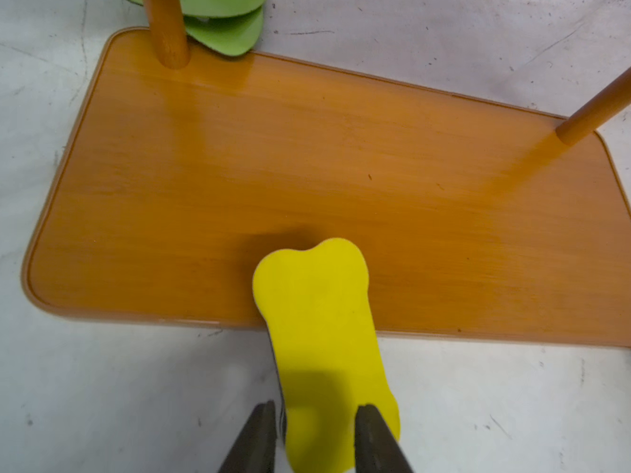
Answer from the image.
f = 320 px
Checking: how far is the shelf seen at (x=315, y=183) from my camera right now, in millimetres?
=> Roughly 152 mm from the viewpoint.
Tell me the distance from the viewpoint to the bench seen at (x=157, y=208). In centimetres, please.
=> It's 13.0 cm away.
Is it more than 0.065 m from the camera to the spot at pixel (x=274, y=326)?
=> yes
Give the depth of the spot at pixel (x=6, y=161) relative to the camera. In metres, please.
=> 0.133 m from the camera.
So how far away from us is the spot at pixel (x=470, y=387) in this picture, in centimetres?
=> 13.9 cm from the camera.
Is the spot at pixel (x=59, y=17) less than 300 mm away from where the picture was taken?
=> yes
